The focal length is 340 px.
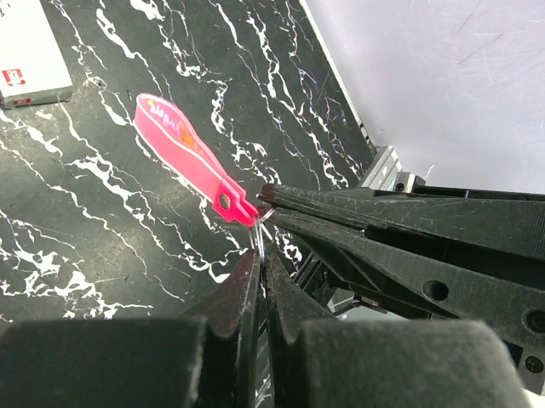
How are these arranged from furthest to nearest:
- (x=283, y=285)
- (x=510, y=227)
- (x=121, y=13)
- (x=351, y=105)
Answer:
(x=351, y=105) → (x=121, y=13) → (x=510, y=227) → (x=283, y=285)

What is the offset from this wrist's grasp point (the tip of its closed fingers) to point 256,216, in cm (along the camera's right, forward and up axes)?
(-0.3, 0.5, 1.4)

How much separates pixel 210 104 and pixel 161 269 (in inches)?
8.27

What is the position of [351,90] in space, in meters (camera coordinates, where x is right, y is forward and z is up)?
(0.153, 0.600, 0.209)

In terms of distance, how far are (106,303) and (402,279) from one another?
318mm

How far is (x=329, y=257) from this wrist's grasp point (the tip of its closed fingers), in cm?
4.3

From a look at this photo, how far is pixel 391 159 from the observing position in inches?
27.49

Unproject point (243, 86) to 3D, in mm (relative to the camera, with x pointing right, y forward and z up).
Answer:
(-31, 448, 161)

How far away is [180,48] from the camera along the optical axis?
389 millimetres

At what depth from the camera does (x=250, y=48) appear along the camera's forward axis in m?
0.453

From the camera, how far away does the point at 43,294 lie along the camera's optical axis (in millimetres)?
313

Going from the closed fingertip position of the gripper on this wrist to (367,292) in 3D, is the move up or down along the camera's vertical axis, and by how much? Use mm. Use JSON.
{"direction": "down", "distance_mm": 29}

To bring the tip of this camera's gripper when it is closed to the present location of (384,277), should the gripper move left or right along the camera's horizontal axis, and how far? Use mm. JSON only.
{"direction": "right", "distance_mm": 59}

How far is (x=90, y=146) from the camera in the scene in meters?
0.333

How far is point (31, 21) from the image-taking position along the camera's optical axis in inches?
10.59

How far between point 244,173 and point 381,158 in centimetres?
34.5

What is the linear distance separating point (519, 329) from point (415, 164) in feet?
2.019

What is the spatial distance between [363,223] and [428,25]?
0.463m

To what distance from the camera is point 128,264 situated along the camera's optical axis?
1.189 ft

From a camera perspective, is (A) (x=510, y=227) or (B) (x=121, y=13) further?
(B) (x=121, y=13)

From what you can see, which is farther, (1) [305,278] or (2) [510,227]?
(1) [305,278]

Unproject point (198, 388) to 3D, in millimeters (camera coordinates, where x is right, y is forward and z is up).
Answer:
(-7, 32, -18)

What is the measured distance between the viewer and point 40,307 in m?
0.311

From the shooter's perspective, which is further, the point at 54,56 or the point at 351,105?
the point at 351,105

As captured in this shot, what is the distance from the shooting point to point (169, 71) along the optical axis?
15.03 inches

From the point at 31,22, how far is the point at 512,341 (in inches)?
14.75

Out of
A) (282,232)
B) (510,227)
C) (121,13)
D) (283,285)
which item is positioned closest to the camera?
(283,285)
